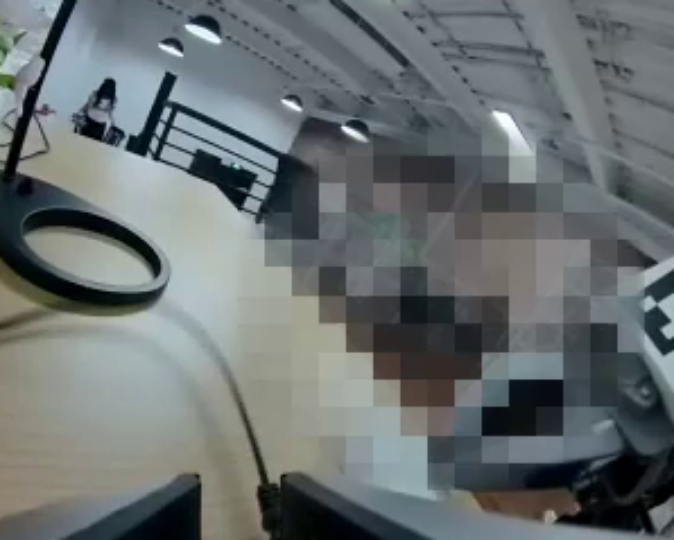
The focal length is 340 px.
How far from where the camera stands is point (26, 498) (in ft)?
0.237

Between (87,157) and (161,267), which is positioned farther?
(87,157)

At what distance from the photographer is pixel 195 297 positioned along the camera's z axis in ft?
0.931

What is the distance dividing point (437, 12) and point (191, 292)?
378.6cm

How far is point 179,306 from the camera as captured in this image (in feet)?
0.832

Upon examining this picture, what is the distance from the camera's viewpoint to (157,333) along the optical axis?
0.677 feet

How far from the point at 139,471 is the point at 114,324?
10.7 cm

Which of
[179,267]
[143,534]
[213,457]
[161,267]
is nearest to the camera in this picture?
[143,534]

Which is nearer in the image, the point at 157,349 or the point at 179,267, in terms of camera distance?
the point at 157,349

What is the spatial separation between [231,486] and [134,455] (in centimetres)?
5.0

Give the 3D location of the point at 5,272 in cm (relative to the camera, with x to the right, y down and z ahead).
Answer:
(-21.1, -0.3, 15.4)

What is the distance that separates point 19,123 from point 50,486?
0.300 m

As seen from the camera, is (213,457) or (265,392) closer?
(213,457)

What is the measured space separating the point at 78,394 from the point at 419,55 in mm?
4364

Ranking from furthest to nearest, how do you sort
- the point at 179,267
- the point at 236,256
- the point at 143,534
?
the point at 236,256
the point at 179,267
the point at 143,534

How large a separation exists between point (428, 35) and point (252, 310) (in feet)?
13.456

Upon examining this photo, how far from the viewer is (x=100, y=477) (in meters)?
0.101

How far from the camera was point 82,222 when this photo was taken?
26.0 centimetres

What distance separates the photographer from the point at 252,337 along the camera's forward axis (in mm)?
279

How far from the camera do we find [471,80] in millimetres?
3821

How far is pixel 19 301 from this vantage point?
144mm

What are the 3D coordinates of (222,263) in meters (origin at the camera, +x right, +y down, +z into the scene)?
(-0.135, -0.009, 0.394)

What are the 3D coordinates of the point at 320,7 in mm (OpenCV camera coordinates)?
(-13, -2911, 3411)
